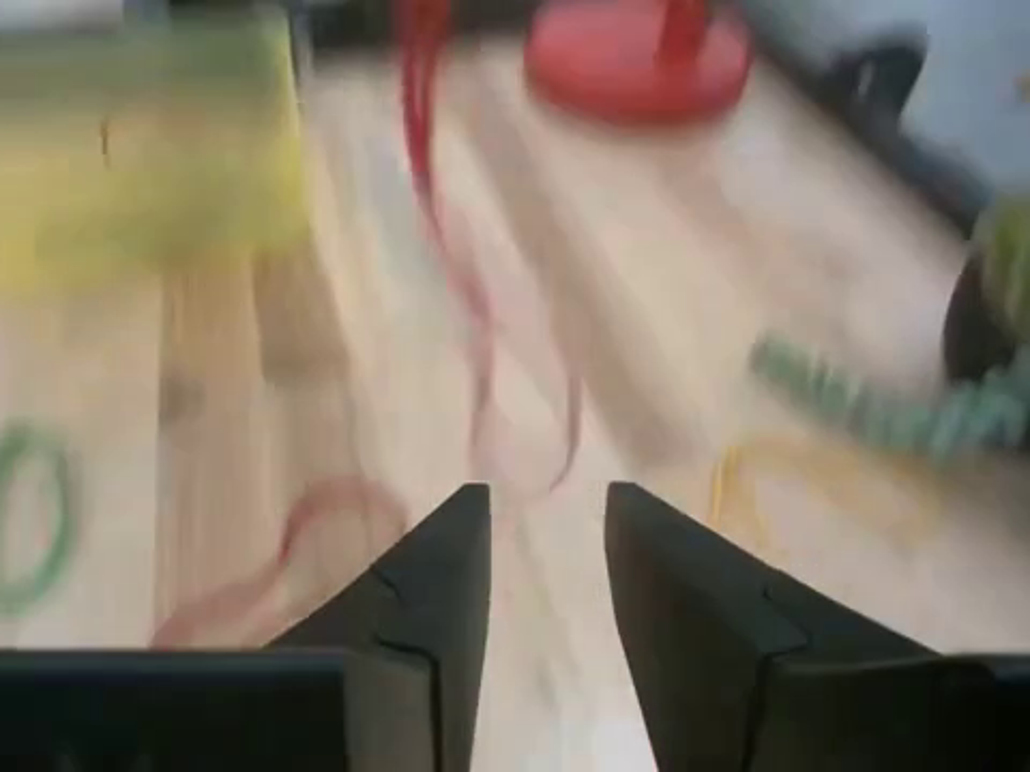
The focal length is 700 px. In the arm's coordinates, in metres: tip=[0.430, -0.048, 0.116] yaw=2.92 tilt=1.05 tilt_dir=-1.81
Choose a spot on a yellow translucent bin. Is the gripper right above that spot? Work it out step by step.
Yellow translucent bin: pixel (31, 202)
Going straight down, the gripper lands at: (507, 732)
Gap right in the image ≈ -0.204 m
Gap up in the image ≈ 0.195 m
Image right, in the arm's axes = (cos(yaw), sin(yaw)) = (cos(2.92), sin(2.92)) = (-0.976, 0.220)
Image up, in the arm's axes = (-sin(yaw), cos(yaw)) = (-0.220, -0.976)
Move = gap right × image right + gap up × image up = -0.204 × (-0.976, 0.220) + 0.195 × (-0.220, -0.976) = (0.156, -0.235) m
New position = tip + move = (0.430, -0.048) + (0.156, -0.235) = (0.586, -0.283) m
Distance to move = √(0.156² + (-0.235)²) = 0.282 m
Lined up (within 0.02 m)? 0.282 ≥ 0.02, so no
